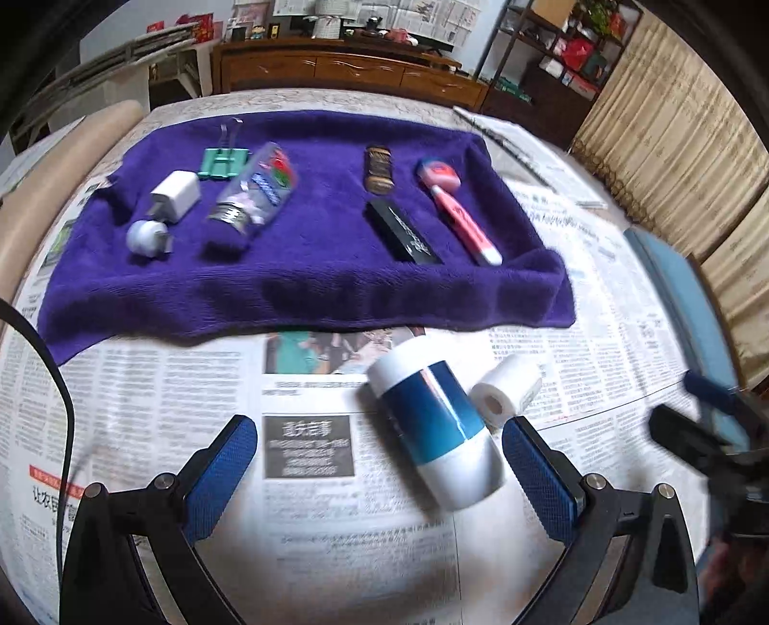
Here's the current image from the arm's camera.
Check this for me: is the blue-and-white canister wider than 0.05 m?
No.

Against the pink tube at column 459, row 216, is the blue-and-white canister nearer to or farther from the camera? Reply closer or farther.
closer

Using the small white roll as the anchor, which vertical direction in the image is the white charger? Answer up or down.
up

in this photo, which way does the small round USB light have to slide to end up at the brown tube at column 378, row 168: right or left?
right

